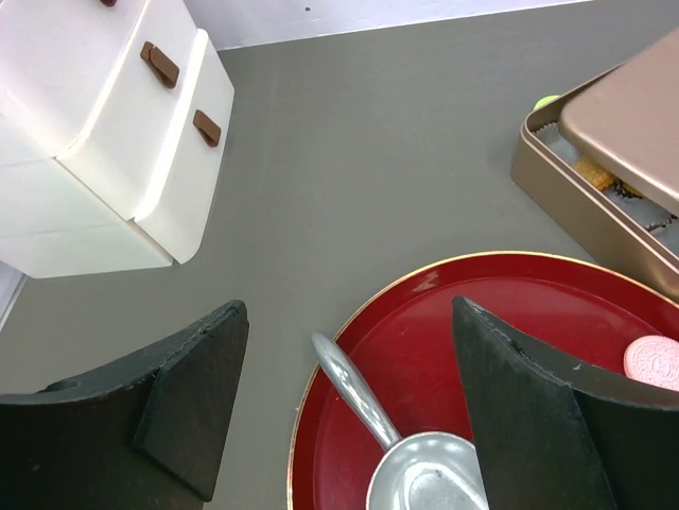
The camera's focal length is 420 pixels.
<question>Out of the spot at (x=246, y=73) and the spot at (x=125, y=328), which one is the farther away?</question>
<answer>spot at (x=246, y=73)</answer>
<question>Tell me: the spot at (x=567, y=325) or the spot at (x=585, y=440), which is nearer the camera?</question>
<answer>spot at (x=585, y=440)</answer>
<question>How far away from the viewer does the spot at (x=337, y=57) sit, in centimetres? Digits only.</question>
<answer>52.5</answer>
